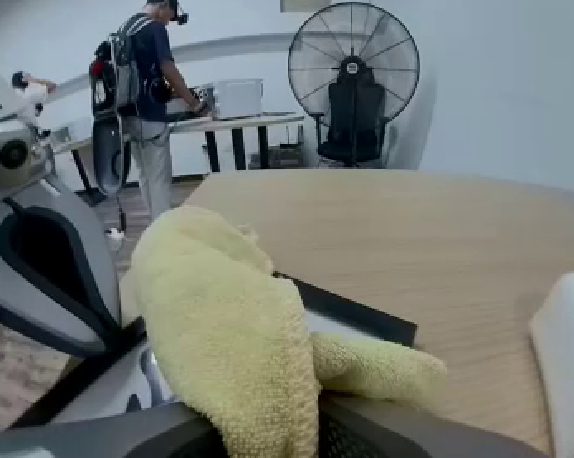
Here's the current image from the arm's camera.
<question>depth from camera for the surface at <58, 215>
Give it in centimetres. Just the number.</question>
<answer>12.1</answer>
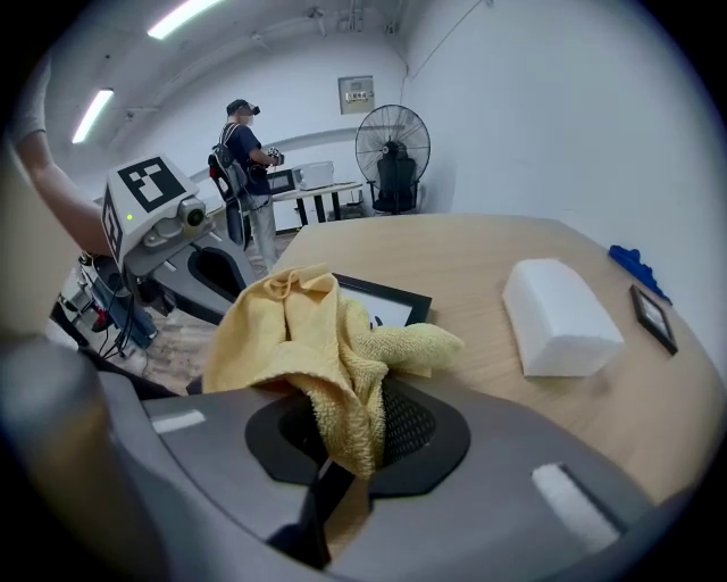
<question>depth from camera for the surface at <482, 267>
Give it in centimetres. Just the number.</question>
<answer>22.9</answer>
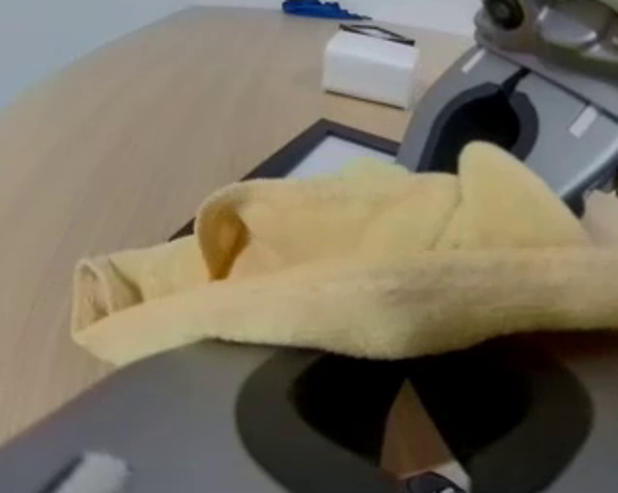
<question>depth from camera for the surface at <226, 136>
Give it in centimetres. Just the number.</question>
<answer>22.8</answer>
